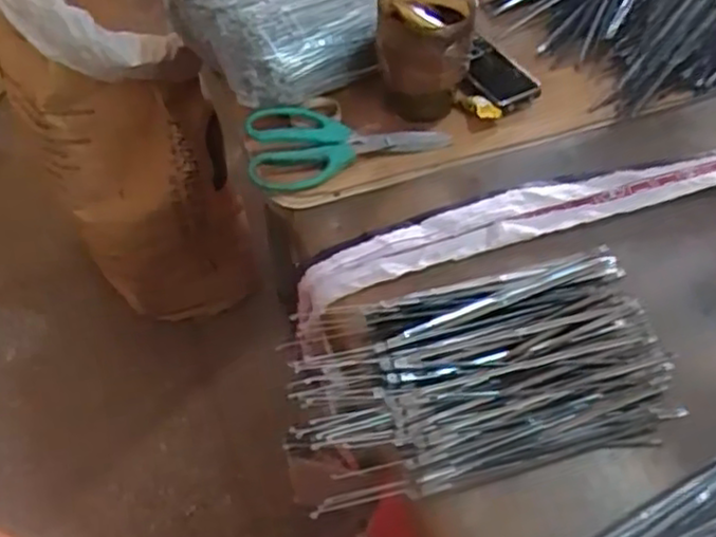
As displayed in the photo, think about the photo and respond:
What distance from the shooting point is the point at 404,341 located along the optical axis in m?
0.51

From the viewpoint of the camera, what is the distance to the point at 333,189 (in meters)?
0.65

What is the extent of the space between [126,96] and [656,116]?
2.309 ft

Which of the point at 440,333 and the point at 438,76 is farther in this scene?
the point at 438,76

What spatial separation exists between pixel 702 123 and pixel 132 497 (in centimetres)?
91.5

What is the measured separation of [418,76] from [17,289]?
1.00 meters

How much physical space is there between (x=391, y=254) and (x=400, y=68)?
0.584ft

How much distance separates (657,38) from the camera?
74.2cm

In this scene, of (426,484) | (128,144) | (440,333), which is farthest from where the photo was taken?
(128,144)

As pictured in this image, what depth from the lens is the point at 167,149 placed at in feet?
3.53

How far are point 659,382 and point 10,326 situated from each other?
45.91 inches

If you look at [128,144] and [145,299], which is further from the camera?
[145,299]

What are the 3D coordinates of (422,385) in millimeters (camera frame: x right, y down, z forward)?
(42, 76, 481)

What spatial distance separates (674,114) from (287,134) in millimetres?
369

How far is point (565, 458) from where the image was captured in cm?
47.3

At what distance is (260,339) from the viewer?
127.8 cm

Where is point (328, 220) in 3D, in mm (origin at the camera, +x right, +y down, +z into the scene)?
(-25, -40, 621)

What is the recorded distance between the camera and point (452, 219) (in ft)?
2.00

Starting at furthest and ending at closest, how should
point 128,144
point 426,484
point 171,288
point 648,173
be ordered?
point 171,288 → point 128,144 → point 648,173 → point 426,484

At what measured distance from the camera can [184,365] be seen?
1271 millimetres

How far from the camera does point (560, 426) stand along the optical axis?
1.580 feet

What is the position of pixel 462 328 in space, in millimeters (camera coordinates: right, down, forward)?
(73, 42, 519)
